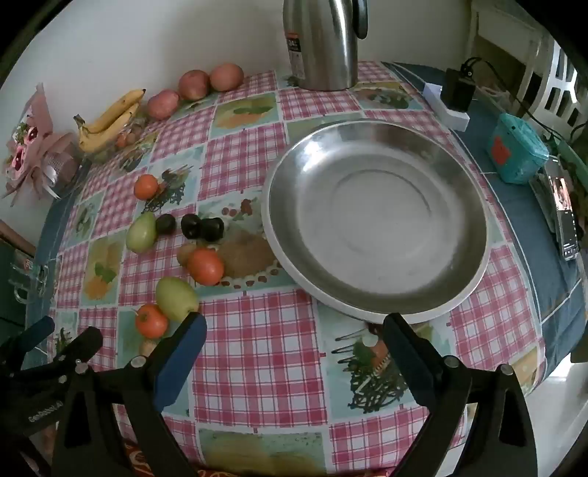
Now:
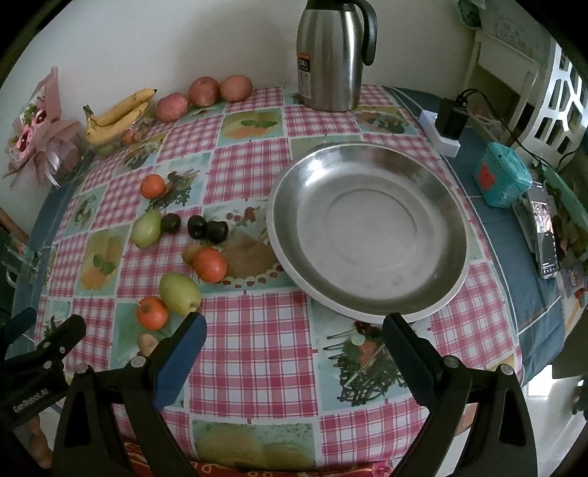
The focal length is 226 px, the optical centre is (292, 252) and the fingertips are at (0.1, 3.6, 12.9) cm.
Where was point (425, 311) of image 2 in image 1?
[445, 306]
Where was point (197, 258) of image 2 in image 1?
[191, 260]
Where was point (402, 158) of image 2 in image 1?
[409, 134]
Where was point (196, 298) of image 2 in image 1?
[192, 303]
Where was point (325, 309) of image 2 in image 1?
[329, 308]
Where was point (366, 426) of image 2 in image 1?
[379, 433]
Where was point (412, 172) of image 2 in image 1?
[421, 149]
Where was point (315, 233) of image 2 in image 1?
[319, 223]
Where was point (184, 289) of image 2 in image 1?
[179, 294]
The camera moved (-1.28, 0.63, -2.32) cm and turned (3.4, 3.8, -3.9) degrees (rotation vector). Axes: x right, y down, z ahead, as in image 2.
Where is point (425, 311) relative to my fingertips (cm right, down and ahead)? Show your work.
Match in image 1: (445, 306)
Lens distortion: too large to triangulate
Depth ≈ 16.9 cm
Right of the camera ≈ 11.6 cm
Down from the camera ≈ 5.2 cm
Offset = (right, down, depth) − fingertips = (11.6, 5.2, 16.9) − (0.1, 3.6, 12.9) = (11.5, 1.6, 4.0) cm
Between the fingers? no
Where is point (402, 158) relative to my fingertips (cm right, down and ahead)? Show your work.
Match in image 1: (409, 134)
Lens distortion: too large to triangulate
Depth ≈ 26.1 cm
Right of the camera ≈ 14.9 cm
Down from the camera ≈ -12.7 cm
Offset = (right, down, depth) − fingertips = (14.9, -12.7, 26.1) − (0.1, 3.6, 12.9) = (14.8, -16.3, 13.2) cm
Between the fingers? no
